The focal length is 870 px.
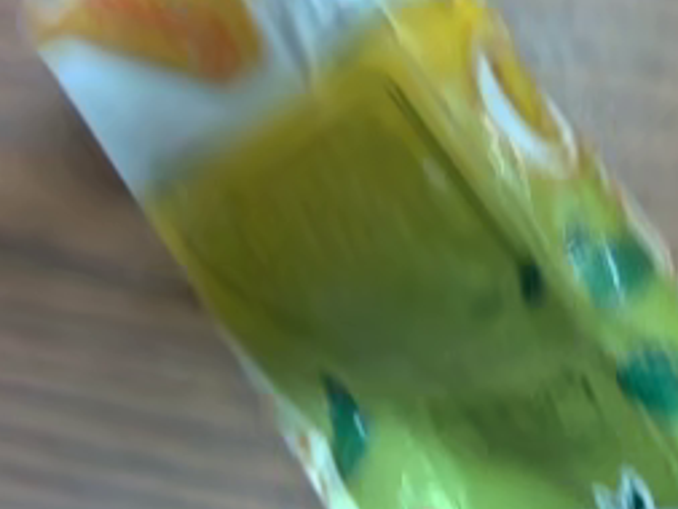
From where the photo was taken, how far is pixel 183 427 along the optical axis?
0.489 feet

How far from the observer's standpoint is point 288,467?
0.149 meters

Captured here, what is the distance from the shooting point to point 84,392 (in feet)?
0.488

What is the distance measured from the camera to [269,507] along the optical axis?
150 mm

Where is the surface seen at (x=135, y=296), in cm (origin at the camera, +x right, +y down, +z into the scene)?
(-3.1, 0.7, 14.7)

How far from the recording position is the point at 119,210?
146 mm

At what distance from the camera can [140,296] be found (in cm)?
14.7

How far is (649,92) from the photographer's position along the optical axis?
144 mm

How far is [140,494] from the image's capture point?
15.0 centimetres

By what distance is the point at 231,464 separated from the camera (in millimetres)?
149
